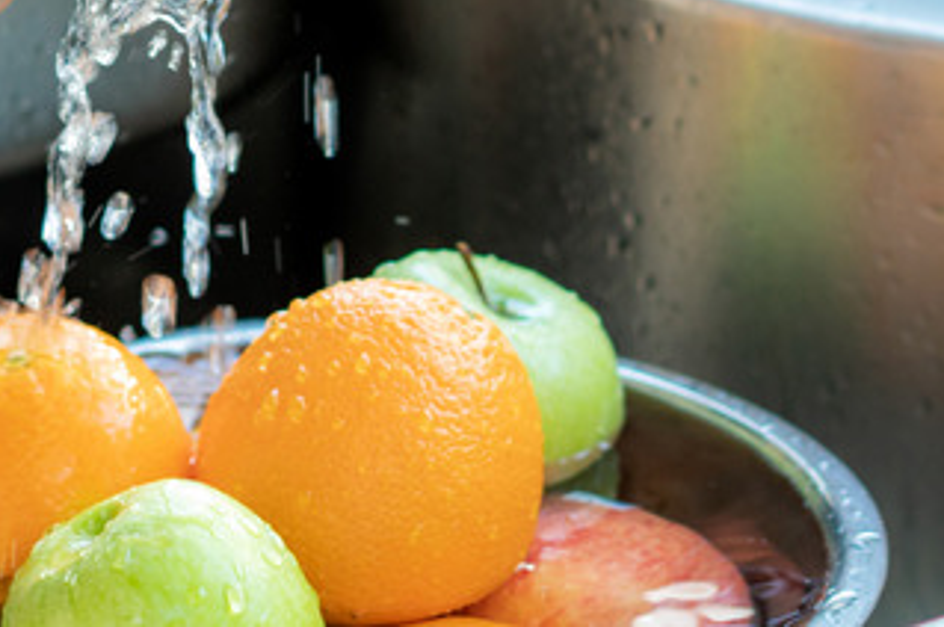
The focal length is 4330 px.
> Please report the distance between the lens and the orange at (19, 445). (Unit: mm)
923 millimeters
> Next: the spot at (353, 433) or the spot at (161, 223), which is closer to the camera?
the spot at (353, 433)
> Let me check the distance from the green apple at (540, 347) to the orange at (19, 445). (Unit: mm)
132 millimeters
